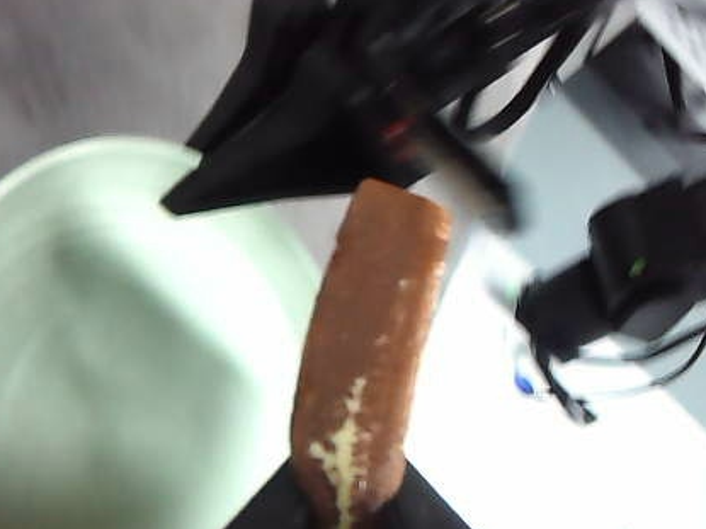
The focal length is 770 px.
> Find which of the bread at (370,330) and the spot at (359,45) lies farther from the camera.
The spot at (359,45) is the more distant one.
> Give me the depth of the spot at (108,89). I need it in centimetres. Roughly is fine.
44 centimetres from the camera.
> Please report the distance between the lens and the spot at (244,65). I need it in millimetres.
It's 267 millimetres away.
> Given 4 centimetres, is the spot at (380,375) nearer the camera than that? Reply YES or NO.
NO.
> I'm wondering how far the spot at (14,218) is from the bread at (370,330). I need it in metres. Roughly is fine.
Best guess: 0.16 metres.
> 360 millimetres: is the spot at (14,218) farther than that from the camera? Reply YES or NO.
NO.
